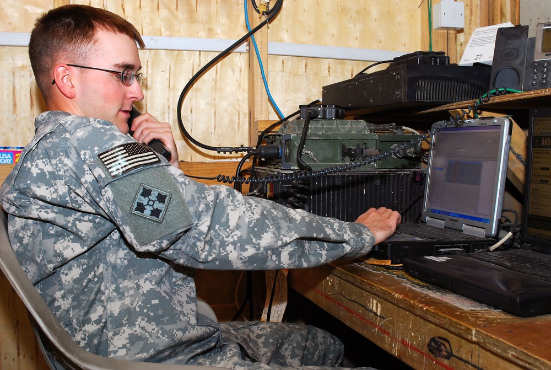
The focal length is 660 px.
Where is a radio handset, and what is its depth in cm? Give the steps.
Position in the image: (153, 142)
Opposite edges: (130, 111), (169, 159)
Size in pixels = √((169 − 130)² + (159 − 111)²) = 62 px
True size ≈ 13.1 cm
Depth = focal length × true size / size in pixels = 660 × 13.1 / 62 = 139.5 cm
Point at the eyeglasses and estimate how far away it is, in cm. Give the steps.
Position in the image: (122, 75)
Opposite edges: (54, 79), (142, 78)
Size in pixels = √((142 − 54)² + (79 − 78)²) = 88 px
True size ≈ 16.4 cm
Depth = focal length × true size / size in pixels = 660 × 16.4 / 88 = 123.0 cm
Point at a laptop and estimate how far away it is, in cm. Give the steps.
Position in the image: (457, 192)
Opposite edges: (398, 264), (501, 117)
Size in pixels = √((501 − 398)² + (264 − 117)²) = 179 px
True size ≈ 36.4 cm
Depth = focal length × true size / size in pixels = 660 × 36.4 / 179 = 134.2 cm
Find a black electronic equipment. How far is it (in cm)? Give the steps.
Position in the image: (349, 192)
Opposite edges: (256, 190), (423, 192)
Size in pixels = √((423 − 256)² + (192 − 190)²) = 167 px
True size ≈ 36.4 cm
Depth = focal length × true size / size in pixels = 660 × 36.4 / 167 = 143.9 cm
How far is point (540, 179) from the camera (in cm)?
126.4
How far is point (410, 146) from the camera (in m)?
1.48
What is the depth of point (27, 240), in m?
1.07
